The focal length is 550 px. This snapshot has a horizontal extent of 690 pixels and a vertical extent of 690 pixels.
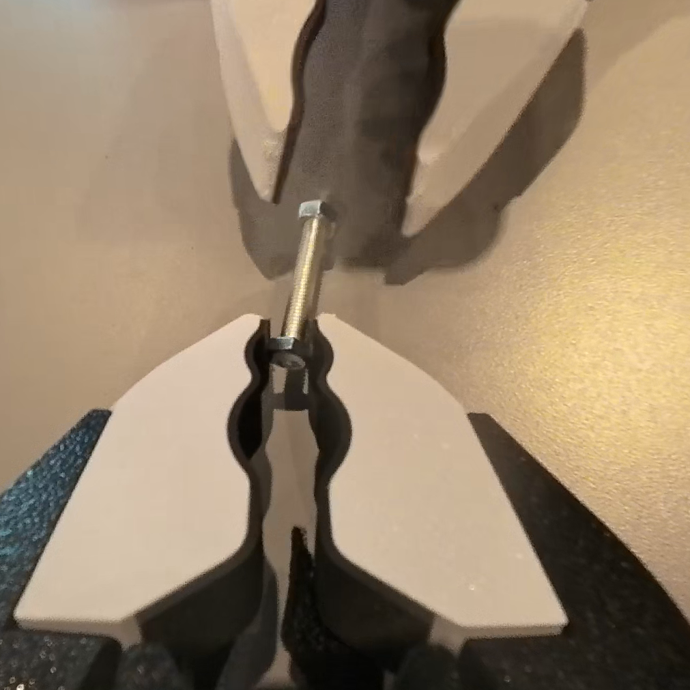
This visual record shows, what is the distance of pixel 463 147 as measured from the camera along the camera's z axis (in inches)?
4.90

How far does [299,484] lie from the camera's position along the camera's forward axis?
0.139 metres

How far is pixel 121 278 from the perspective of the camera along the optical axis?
17.3 cm

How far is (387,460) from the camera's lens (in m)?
0.087

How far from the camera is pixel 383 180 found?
0.538 feet

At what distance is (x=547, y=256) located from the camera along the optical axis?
14.7cm

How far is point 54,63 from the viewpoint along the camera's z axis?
21.5 cm
